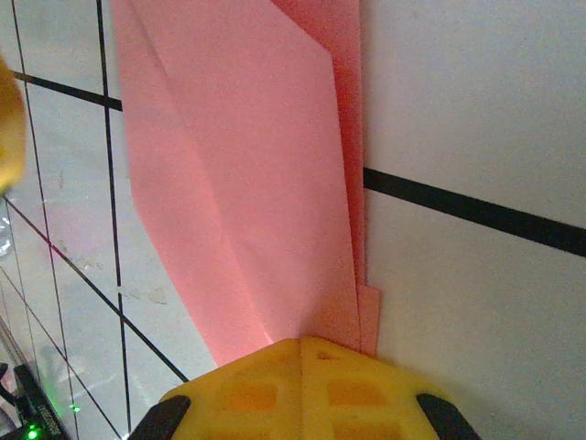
**How far back from the lens is the surface at (345, 53)?
A: 6.9cm B: 10.7cm**
A

**From this vantage point, how far off is the layered paper near (247, 165)?
A: 9.4cm B: 6.1cm C: 4.0cm**
A

**Looking at this photo, what's the depth of the surface at (465, 238)?
A: 6.2cm B: 3.3cm**
A

**What's the distance to the surface at (84, 133) from the camera position?
A: 8.8cm B: 29.0cm C: 16.0cm**
C

**Identify whichever of the surface at (207, 238) and the surface at (492, 240) lies farther from the camera.
A: the surface at (492, 240) B: the surface at (207, 238)**
B

**From where this photo was taken, how far away is the surface at (398, 422)?
A: 10.3cm B: 18.6cm C: 5.7cm**
C

**distance from camera to the surface at (443, 170)?
A: 6.2cm B: 0.7cm C: 1.4cm D: 3.0cm**
A

